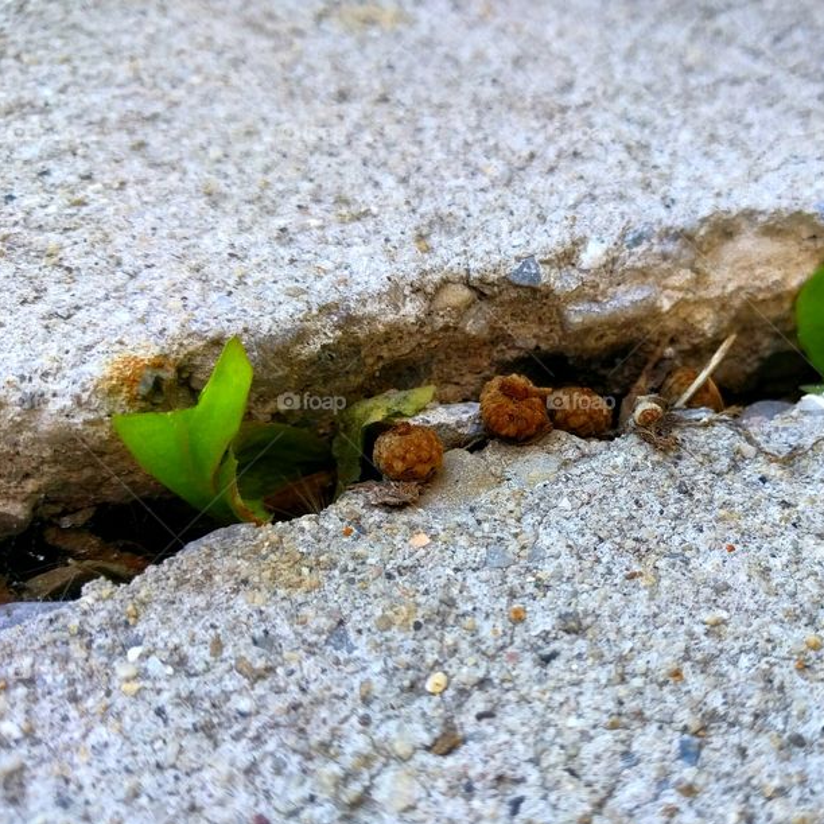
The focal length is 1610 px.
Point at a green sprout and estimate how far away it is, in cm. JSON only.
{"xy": [251, 447], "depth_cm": 23.8}
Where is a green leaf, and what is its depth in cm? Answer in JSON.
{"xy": [198, 439], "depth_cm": 21.9}
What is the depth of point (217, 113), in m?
0.269
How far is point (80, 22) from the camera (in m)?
0.282
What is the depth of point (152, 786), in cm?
19.7
